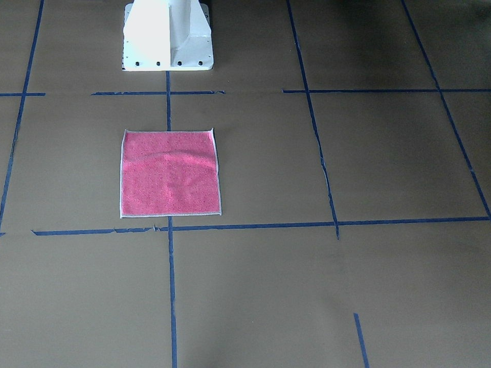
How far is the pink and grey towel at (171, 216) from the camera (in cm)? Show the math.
True span ≈ 24.3 cm
Edge pixels: (120, 218), (222, 214)
Span in the image = √((222 − 120)² + (218 − 214)²) = 102 px
Focal length ≈ 350 px
Depth = focal length × true span / span in the image = 350 × 24.3 / 102 = 83.4 cm
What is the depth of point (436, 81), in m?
1.064
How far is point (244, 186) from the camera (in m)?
0.887
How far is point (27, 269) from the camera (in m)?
0.784
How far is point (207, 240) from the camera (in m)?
0.824
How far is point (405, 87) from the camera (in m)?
1.049
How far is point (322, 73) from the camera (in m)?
1.057
